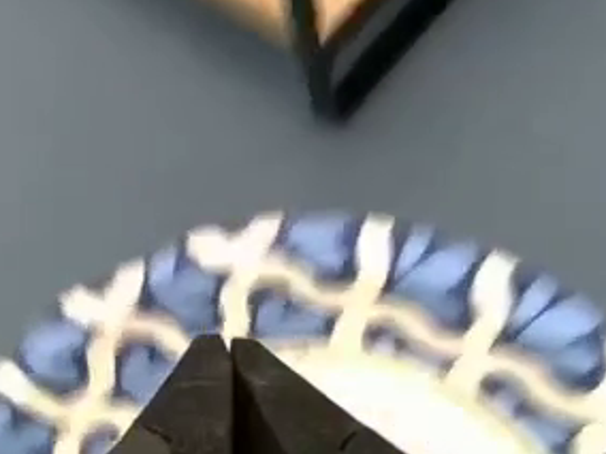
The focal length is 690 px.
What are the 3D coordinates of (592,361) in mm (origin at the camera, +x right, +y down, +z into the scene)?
(73, 35, 195)

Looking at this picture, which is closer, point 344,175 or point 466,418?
point 466,418

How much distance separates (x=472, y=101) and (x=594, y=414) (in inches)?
3.87

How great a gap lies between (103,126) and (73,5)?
0.06 metres

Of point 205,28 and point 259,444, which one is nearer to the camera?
point 259,444

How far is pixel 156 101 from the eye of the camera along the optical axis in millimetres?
244

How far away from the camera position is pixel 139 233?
22.5 centimetres

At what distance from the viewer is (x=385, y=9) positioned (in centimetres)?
21.3

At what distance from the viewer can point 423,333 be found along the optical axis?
0.657 feet

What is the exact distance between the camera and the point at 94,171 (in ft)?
0.78

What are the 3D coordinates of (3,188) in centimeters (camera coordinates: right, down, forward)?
(-11.0, -1.4, 23.8)

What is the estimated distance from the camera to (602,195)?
0.702ft

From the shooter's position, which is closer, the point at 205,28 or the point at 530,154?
the point at 530,154

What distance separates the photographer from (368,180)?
0.22 m

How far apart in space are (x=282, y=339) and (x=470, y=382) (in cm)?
5.1

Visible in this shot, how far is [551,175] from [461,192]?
2.5cm

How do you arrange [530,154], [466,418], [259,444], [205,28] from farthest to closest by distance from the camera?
[205,28] → [530,154] → [466,418] → [259,444]

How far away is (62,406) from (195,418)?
0.484 feet

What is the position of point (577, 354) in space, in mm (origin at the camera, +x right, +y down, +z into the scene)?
(70, 34, 196)

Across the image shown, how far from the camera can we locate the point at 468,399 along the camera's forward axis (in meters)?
0.19

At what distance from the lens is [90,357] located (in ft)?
0.68

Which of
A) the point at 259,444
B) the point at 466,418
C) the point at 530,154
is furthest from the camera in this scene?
the point at 530,154
